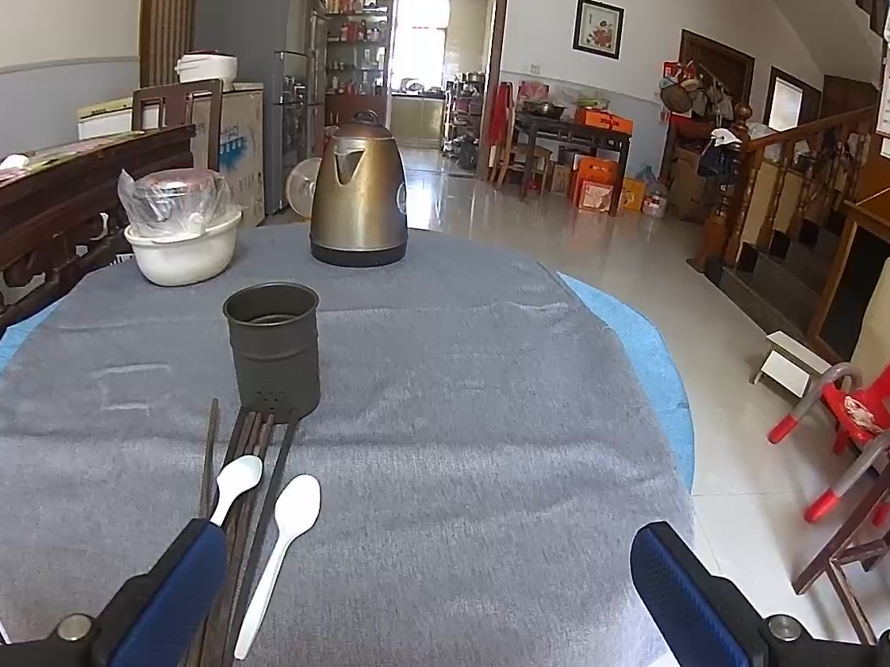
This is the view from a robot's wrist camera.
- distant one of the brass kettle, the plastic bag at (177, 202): the brass kettle
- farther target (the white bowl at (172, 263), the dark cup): the white bowl
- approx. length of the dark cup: 0.107 meters
